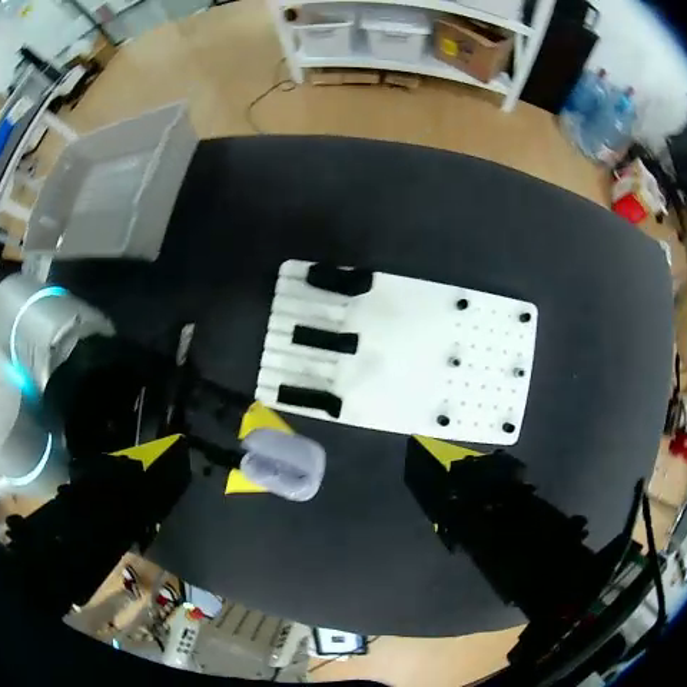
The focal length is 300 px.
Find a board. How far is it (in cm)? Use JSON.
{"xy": [411, 359], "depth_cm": 29.3}
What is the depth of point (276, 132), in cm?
123.2
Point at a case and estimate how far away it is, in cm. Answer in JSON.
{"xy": [284, 464], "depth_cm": 16.8}
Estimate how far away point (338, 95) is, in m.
1.196
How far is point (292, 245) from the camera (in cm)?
33.8
